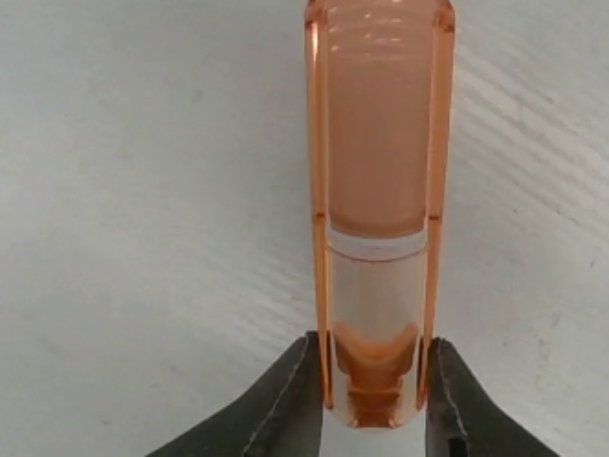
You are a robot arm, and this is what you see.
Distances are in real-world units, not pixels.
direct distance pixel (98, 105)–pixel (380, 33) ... 0.103 m
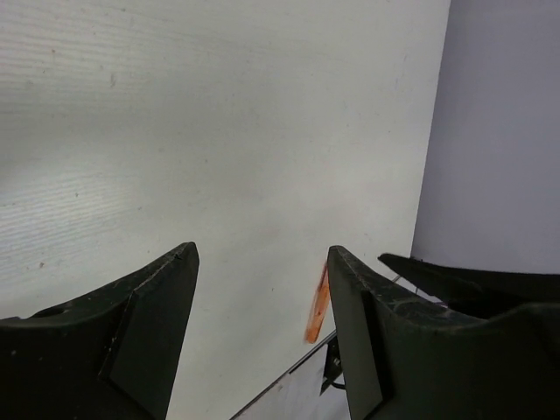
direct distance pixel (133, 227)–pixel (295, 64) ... 0.212 m
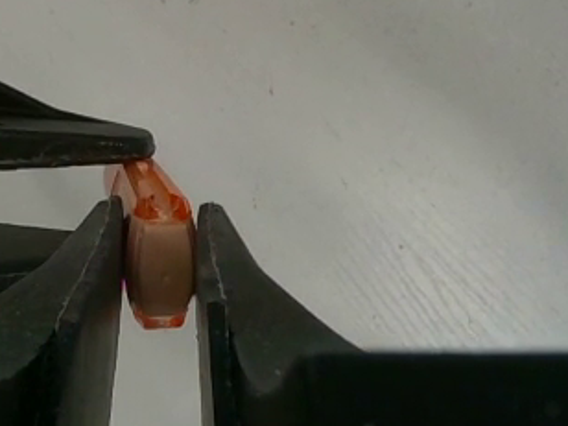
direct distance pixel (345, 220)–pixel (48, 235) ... 0.184 m
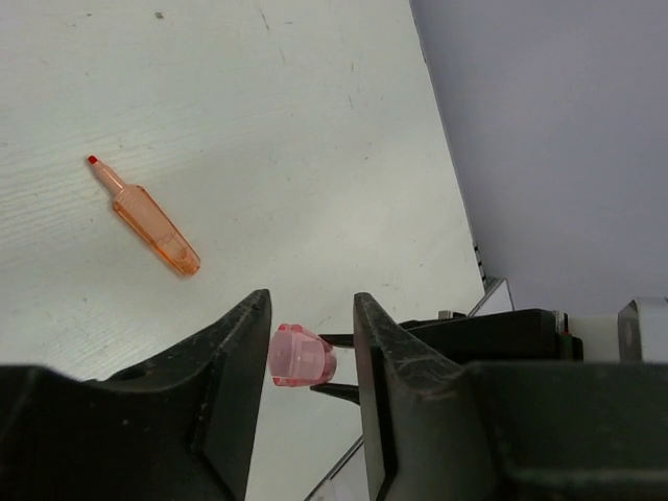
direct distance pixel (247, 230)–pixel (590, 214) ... 0.510 m
